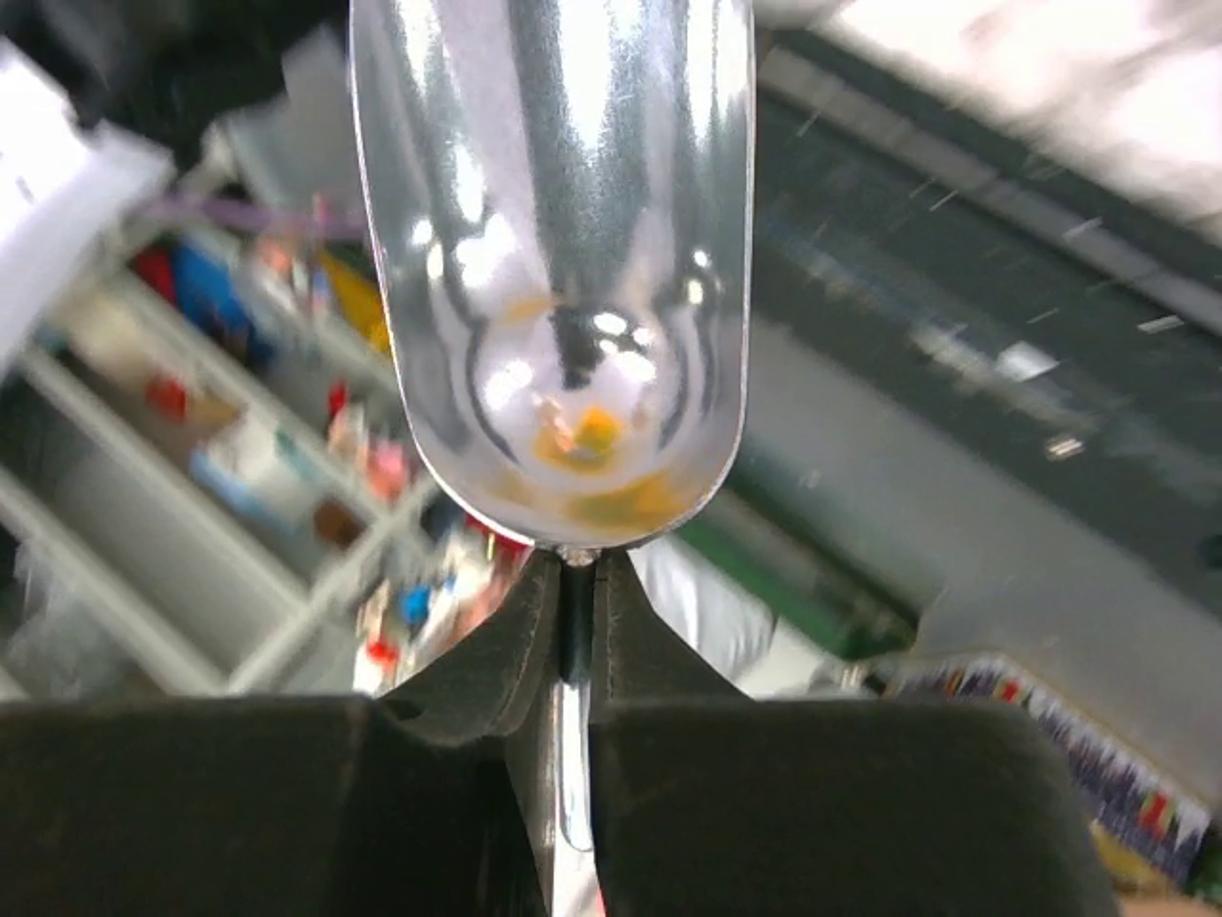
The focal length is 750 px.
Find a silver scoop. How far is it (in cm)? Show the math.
Location: (558, 144)
Edge pixels: (379, 274), (747, 274)
Span in pixels = 747 - 379 = 368 px
True span ≈ 6.1 cm
Distance from the camera = focal length × true span / span in pixels = 750 × 6.1 / 368 = 12.4 cm
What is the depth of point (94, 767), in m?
0.03
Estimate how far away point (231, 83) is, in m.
0.34
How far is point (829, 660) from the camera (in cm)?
68.3
